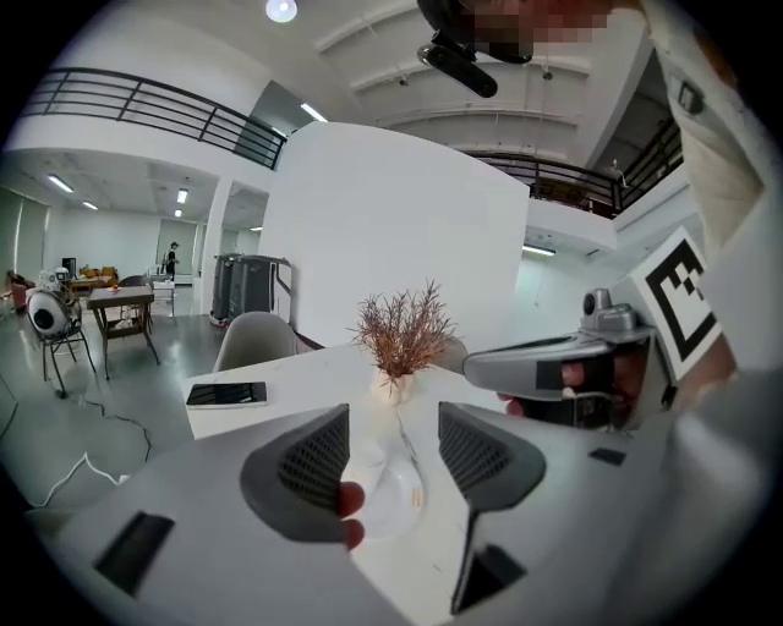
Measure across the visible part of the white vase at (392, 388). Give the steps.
Real span ≈ 9.6 cm
Edge pixels: (371, 384), (411, 392)
Span in the image = √((411 - 371)² + (392 - 384)²) = 41 px
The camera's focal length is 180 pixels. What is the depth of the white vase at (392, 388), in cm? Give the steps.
Depth = focal length × real span / span in the image = 180 × 9.6 / 41 = 42.1 cm
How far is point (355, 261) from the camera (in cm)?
187.8
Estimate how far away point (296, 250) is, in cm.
234.6
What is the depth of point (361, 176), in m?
1.785
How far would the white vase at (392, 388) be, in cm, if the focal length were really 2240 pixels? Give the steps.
Depth = focal length × real span / span in the image = 2240 × 9.6 / 41 = 524.5 cm
